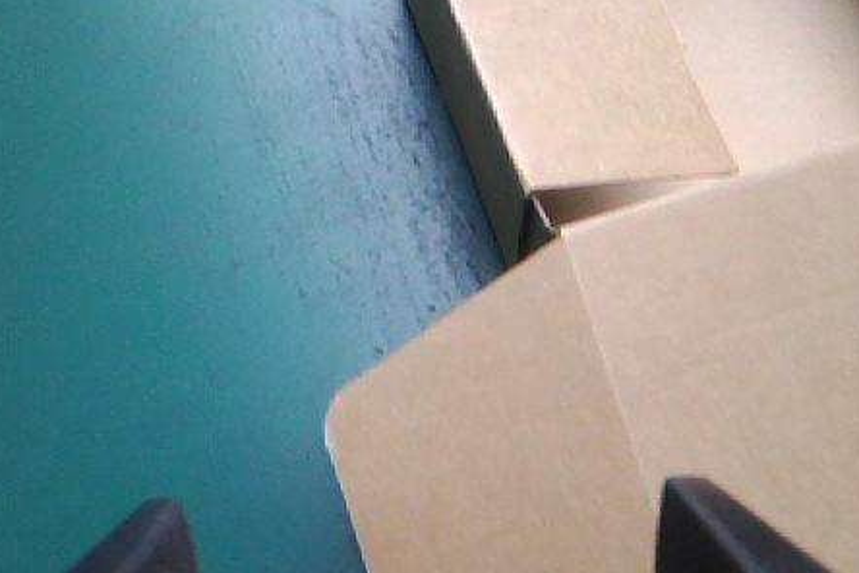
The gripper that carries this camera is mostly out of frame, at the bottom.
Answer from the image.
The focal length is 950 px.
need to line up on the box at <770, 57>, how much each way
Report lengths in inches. Right: 6.6in; up: 0.9in
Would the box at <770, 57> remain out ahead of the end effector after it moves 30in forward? No
